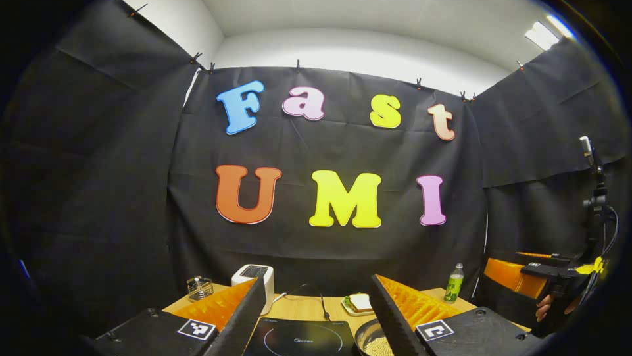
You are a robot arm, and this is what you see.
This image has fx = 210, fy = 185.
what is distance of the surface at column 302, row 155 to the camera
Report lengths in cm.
103.6 cm.
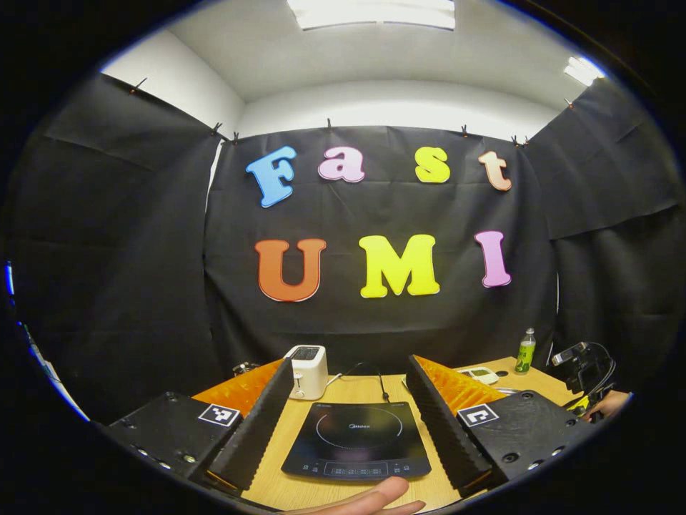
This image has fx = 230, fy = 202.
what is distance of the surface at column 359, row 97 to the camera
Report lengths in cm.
145.0 cm.
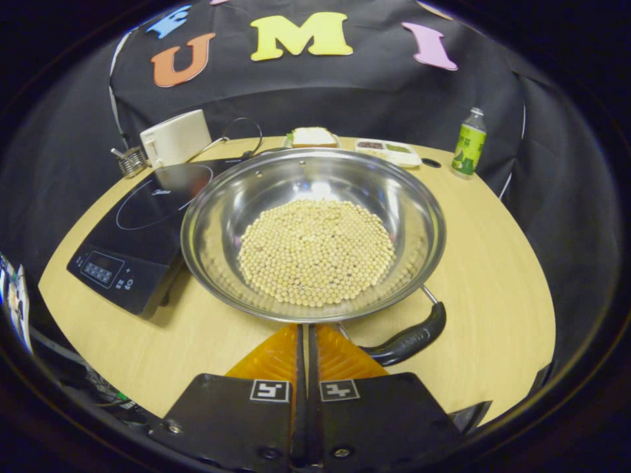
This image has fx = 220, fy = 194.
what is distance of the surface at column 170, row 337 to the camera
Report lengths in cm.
16.1 cm.
